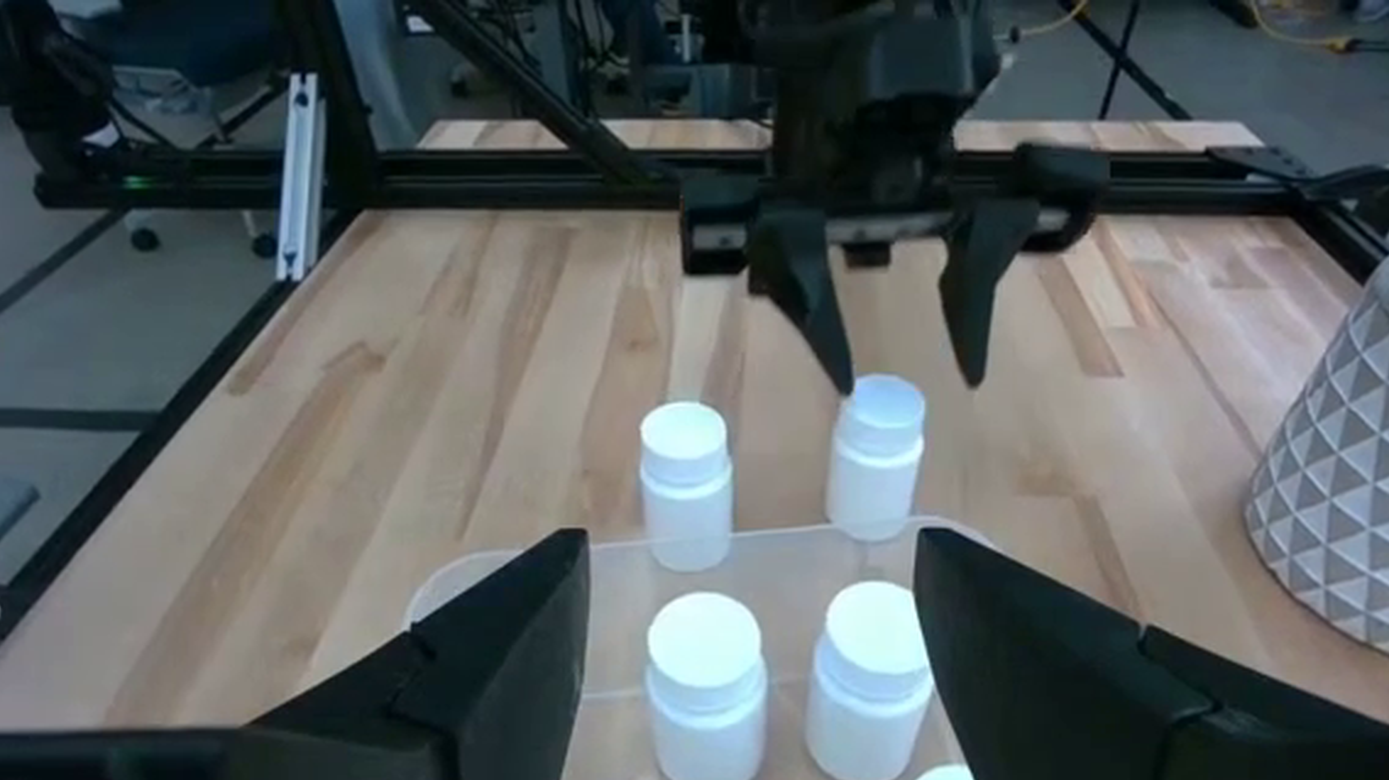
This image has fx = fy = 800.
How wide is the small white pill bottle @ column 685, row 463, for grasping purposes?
38mm
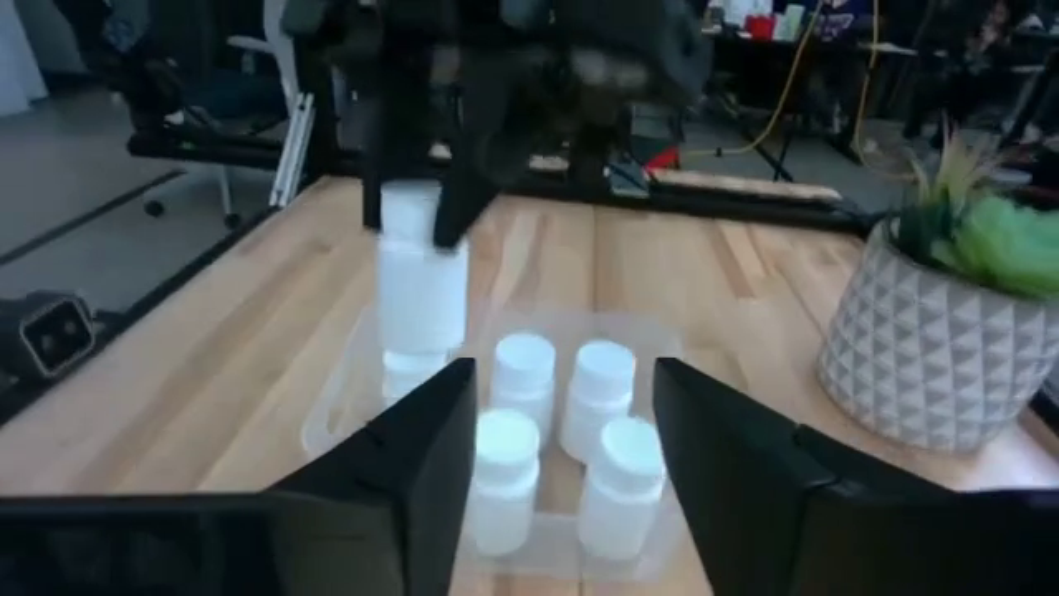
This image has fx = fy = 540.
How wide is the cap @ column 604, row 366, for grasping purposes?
33mm
